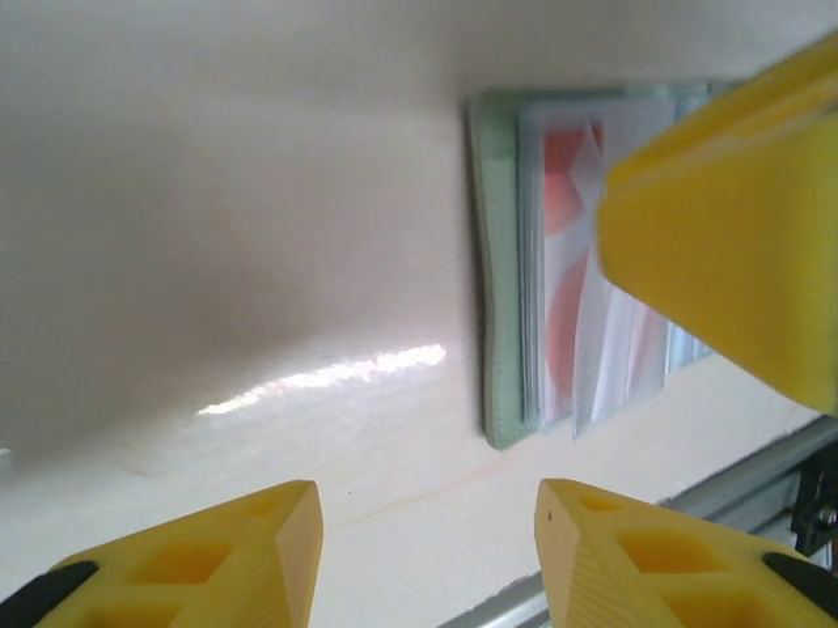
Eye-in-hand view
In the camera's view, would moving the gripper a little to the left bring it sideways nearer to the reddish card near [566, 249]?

No

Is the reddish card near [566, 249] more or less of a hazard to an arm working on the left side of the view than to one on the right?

Less

